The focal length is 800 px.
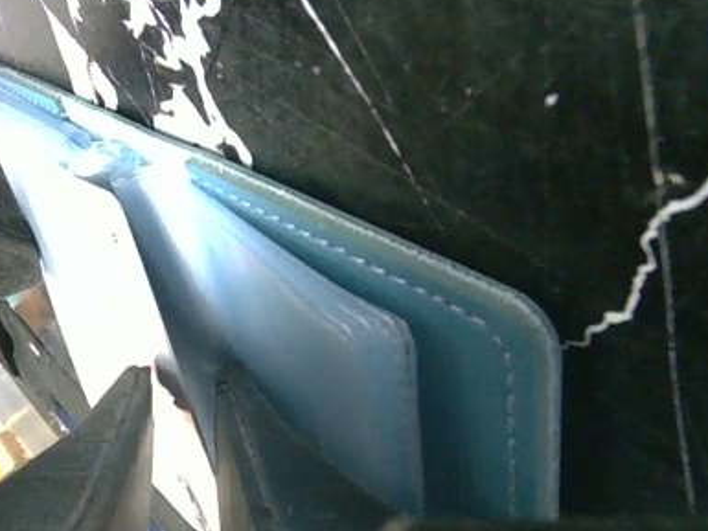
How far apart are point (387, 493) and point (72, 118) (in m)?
0.08

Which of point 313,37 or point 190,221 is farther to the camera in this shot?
point 190,221

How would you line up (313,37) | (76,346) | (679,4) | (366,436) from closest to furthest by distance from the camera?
(679,4)
(313,37)
(366,436)
(76,346)

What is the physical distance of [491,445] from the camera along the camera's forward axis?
0.292ft

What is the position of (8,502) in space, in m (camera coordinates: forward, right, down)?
(0.076, -0.035, 0.024)

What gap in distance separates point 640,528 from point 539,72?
0.04 metres

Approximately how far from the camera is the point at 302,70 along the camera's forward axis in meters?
0.09

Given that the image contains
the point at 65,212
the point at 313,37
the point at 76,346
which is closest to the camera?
the point at 313,37

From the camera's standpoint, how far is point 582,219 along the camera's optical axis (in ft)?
0.23

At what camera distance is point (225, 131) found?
10.5cm

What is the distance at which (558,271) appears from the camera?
7.5 centimetres

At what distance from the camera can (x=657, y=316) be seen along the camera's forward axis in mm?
70

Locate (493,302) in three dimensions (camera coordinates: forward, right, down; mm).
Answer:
(80, 13, 4)

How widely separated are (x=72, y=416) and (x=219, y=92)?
13.08 inches

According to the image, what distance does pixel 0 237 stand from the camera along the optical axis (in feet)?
0.55

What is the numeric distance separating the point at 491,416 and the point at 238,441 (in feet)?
0.11

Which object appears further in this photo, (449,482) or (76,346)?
(76,346)

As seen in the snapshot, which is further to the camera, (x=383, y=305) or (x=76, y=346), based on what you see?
(x=76, y=346)

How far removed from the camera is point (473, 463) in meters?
0.09

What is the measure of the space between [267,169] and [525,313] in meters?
0.04

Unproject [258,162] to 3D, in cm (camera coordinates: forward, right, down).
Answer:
(10.3, -1.3, -1.3)

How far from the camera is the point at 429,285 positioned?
8.6 centimetres
